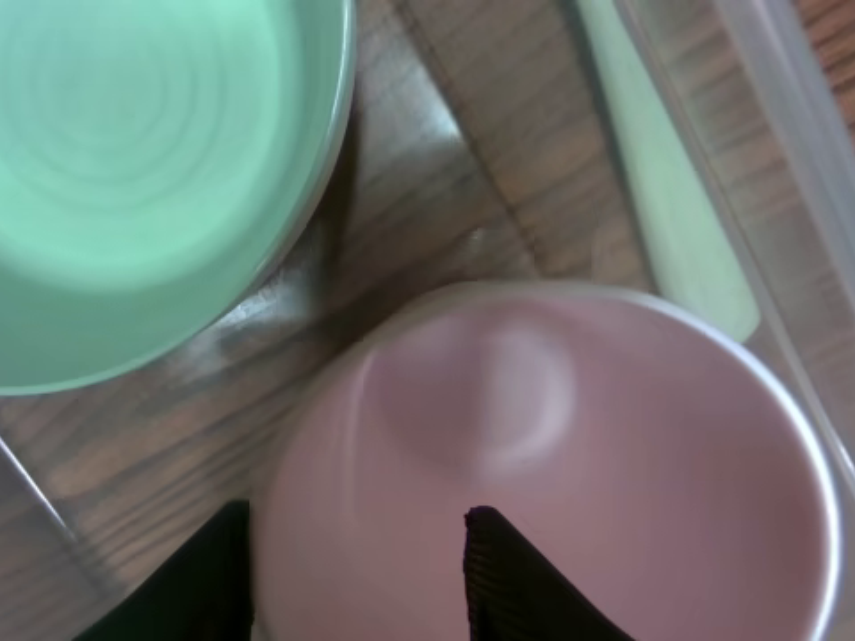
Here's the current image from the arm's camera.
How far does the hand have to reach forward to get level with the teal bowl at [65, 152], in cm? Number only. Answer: 6.8
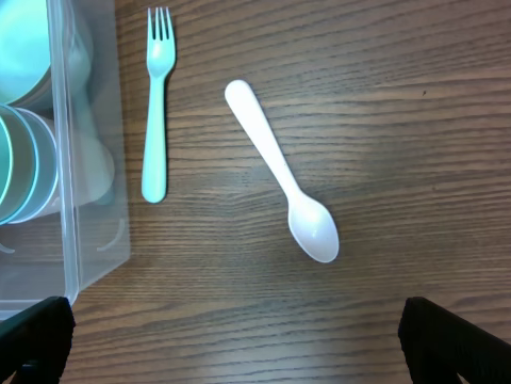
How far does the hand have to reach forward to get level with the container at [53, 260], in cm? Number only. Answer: 19.4
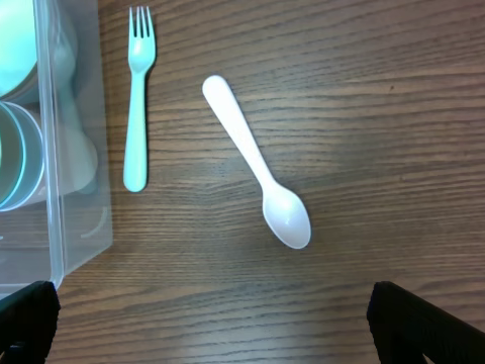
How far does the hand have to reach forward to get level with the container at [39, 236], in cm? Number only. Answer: 19.9
